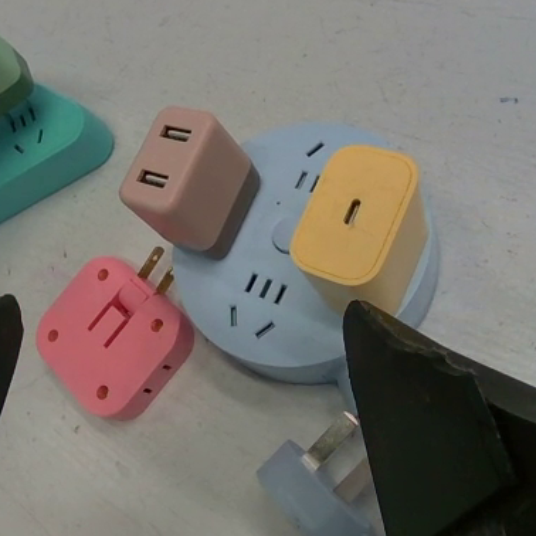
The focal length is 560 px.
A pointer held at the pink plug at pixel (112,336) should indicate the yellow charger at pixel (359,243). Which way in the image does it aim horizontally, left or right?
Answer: Right
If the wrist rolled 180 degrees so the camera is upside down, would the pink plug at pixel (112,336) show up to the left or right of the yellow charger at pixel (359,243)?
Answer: Right
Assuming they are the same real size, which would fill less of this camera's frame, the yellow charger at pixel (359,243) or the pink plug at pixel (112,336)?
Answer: The pink plug
